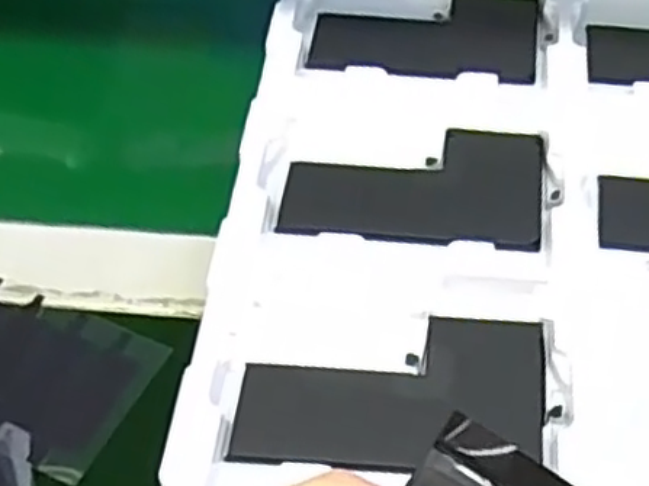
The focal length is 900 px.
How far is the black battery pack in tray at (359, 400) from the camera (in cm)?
32.1
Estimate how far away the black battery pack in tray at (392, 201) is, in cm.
37.7
